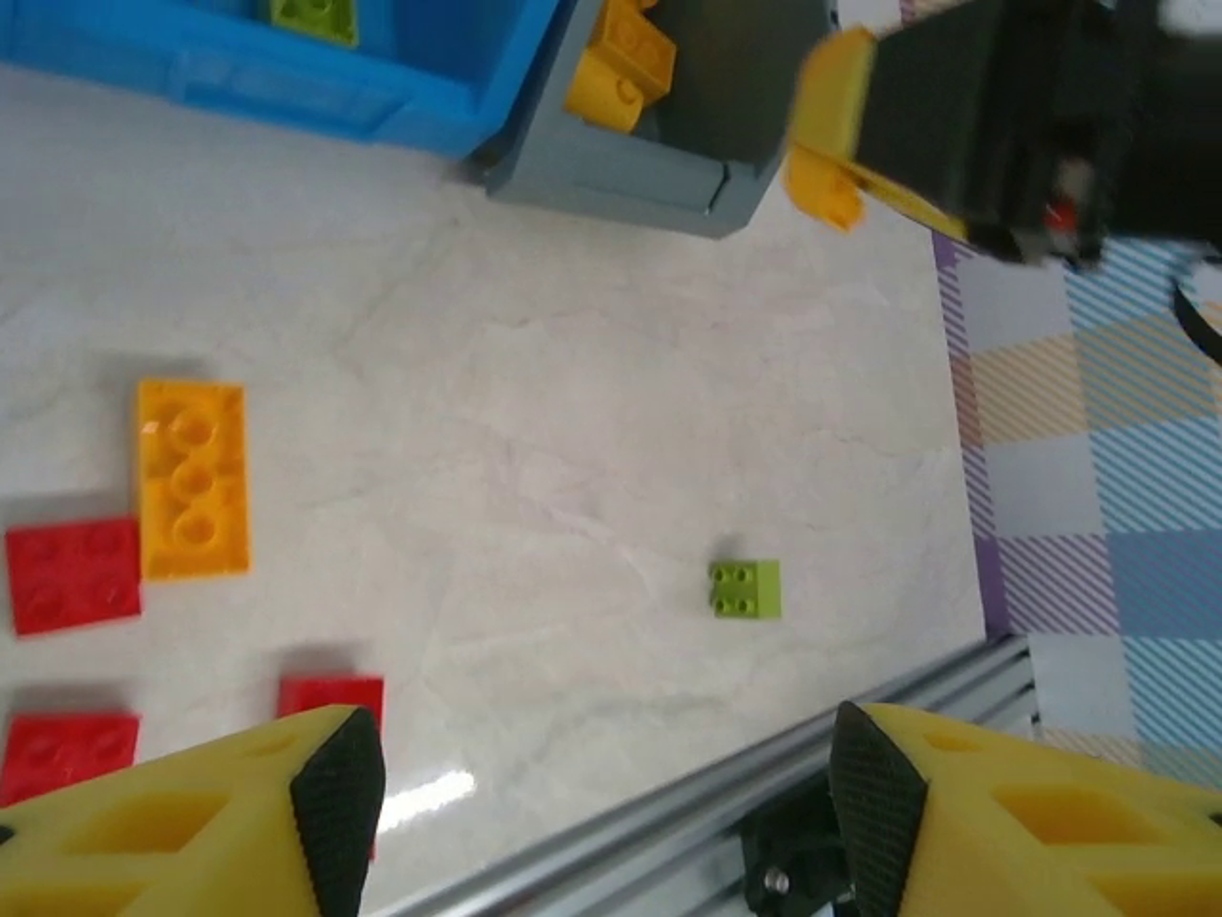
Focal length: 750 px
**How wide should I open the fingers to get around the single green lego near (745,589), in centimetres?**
3.8 centimetres

